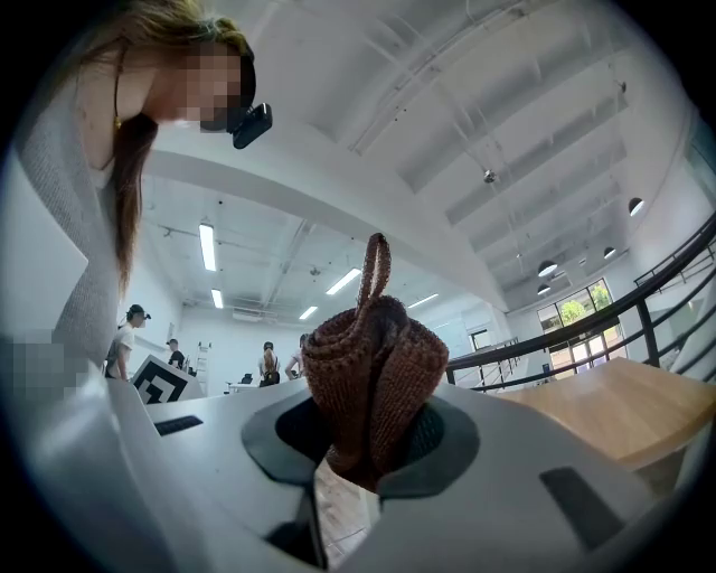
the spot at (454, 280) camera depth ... 2578 mm.
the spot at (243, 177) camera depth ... 875 mm.
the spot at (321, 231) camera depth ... 3234 mm.
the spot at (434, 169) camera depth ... 2192 mm.
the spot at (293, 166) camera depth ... 1118 mm.
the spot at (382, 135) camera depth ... 1754 mm.
